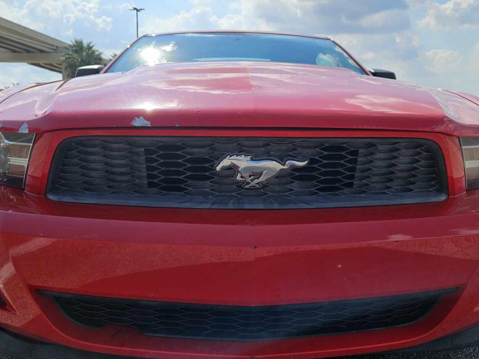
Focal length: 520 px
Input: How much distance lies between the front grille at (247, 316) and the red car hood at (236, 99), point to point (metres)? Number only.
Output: 0.66
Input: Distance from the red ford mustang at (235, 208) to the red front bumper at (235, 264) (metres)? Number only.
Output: 0.17
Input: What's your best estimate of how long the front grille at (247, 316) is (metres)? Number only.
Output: 1.22
